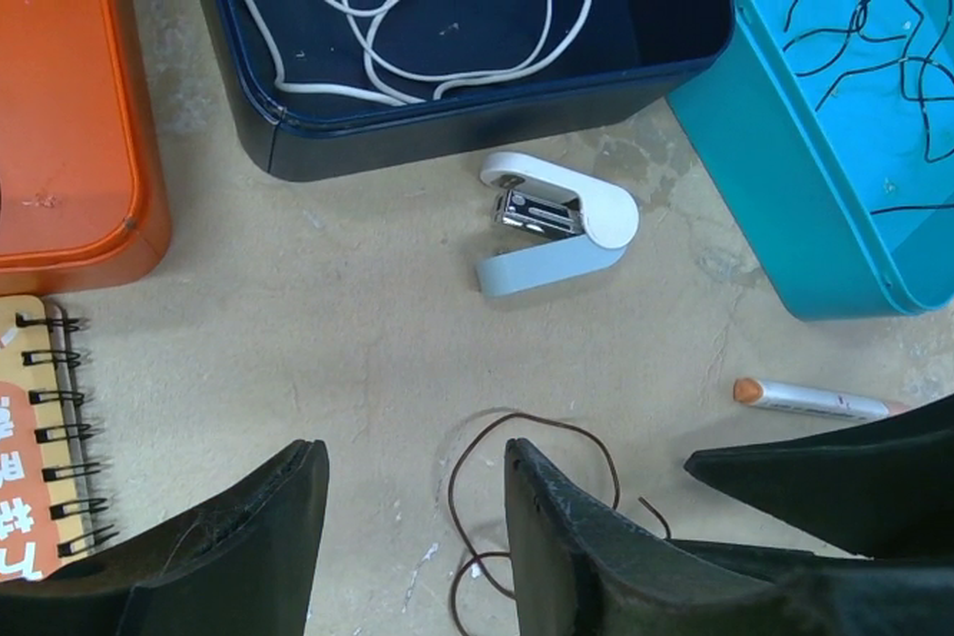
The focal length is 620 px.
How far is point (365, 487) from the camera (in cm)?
24.3
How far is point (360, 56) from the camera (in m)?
0.240
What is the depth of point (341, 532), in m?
0.240
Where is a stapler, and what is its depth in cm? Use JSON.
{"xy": [556, 204], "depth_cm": 24.8}
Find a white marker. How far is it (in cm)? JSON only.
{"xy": [755, 393], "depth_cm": 29.3}
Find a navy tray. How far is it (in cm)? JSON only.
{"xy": [649, 42], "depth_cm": 27.1}
